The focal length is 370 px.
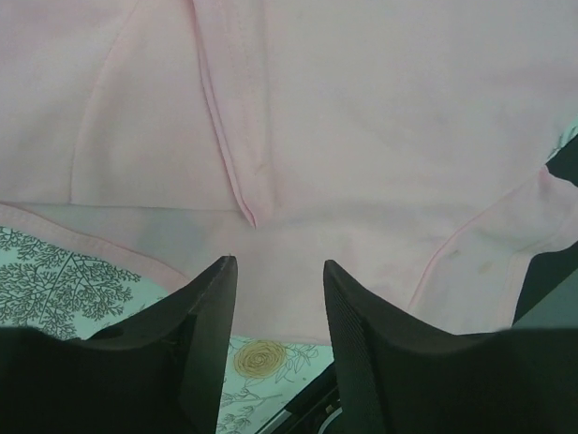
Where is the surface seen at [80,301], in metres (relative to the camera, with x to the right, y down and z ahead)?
(-0.125, 0.050, 0.214)

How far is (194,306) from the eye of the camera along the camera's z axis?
0.091 meters

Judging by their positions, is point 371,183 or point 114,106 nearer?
point 114,106

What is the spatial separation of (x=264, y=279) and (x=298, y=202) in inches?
2.25

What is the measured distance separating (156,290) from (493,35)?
9.96 inches

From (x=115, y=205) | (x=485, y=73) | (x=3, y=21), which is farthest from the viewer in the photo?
(x=485, y=73)

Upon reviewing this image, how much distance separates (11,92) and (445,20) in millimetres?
225

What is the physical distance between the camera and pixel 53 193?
0.184 metres

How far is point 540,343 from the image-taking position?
33 mm

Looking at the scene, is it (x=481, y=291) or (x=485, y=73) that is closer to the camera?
(x=485, y=73)

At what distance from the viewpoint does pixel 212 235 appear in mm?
220

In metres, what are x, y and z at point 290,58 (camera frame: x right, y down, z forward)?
(0.001, -0.082, 0.192)

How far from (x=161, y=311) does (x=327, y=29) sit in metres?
0.166

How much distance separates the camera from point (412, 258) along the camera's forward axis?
272mm

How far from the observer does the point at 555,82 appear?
0.801ft

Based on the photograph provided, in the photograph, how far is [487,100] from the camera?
0.772ft

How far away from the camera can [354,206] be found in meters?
0.240

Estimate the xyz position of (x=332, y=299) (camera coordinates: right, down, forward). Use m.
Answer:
(0.014, 0.027, 0.120)

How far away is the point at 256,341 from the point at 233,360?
0.072 feet

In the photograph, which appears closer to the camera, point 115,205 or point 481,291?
point 115,205

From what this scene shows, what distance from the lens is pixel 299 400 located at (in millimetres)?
302

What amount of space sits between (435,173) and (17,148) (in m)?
0.241

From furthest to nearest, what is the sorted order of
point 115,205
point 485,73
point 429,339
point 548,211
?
1. point 548,211
2. point 485,73
3. point 115,205
4. point 429,339
